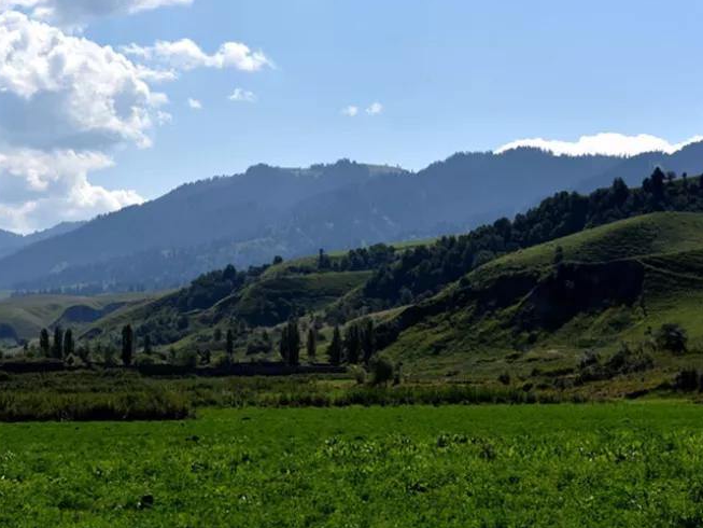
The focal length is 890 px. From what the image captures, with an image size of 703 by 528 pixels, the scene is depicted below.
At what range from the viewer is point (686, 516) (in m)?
25.8

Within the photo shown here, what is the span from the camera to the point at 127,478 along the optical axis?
35.4 m

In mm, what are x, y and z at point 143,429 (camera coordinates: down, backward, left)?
(13992, -74972, 17603)

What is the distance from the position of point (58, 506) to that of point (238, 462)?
421 inches

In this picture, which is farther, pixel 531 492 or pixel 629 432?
pixel 629 432

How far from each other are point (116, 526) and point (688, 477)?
1881cm

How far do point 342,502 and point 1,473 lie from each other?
56.6 ft

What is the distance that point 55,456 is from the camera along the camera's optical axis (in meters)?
43.6

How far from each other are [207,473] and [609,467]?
51.2ft

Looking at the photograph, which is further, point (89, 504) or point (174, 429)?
point (174, 429)

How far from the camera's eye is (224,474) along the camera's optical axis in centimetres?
3591

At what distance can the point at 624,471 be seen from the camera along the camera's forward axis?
108 feet

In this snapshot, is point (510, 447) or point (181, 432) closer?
point (510, 447)

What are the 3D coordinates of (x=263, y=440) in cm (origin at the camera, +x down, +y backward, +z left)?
(1072, -5447, 542)

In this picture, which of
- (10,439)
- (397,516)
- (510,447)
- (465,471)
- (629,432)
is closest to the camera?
(397,516)

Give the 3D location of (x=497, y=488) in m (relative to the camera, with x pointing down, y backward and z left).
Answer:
(7.51, -30.58, -4.86)

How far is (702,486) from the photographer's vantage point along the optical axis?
29.0 metres

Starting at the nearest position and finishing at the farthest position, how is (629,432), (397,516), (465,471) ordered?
(397,516) → (465,471) → (629,432)

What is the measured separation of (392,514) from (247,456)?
15631 millimetres

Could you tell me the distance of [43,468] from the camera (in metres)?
39.4

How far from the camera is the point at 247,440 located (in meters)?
54.4

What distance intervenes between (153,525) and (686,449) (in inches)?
902

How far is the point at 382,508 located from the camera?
28314 millimetres
